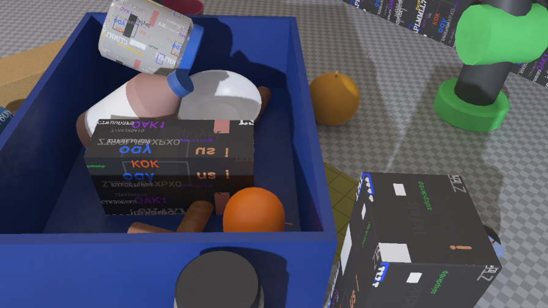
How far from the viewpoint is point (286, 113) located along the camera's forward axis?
0.63 m

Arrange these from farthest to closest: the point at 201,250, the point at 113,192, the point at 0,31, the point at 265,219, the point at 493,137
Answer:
1. the point at 0,31
2. the point at 493,137
3. the point at 113,192
4. the point at 265,219
5. the point at 201,250

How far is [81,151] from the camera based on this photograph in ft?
1.79

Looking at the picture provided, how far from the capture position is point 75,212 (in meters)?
0.47

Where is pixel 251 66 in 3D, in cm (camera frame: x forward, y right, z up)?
(65.2, -3.6, 13.8)

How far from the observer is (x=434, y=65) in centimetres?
76.3

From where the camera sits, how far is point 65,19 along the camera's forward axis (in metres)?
0.84

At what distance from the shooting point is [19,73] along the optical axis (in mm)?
605

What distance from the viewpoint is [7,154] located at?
1.260 ft

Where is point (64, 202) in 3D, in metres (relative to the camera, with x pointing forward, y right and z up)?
(0.482, -0.243, -0.056)

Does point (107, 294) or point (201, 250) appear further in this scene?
point (107, 294)

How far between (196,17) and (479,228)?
48.6 centimetres

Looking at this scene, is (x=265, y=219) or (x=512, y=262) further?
(x=512, y=262)

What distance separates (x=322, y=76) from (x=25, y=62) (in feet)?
1.47

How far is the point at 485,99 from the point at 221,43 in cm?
39.5

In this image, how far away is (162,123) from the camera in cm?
44.7

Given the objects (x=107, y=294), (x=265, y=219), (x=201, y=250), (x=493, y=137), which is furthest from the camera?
(x=493, y=137)

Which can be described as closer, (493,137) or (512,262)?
(512,262)

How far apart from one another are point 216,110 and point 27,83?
0.29 meters

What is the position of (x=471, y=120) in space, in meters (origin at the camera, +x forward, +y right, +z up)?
(0.604, 0.288, 0.049)

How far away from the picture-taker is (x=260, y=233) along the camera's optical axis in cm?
31.7

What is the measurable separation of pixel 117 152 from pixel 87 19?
266mm

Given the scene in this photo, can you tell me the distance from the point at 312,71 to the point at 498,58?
294mm
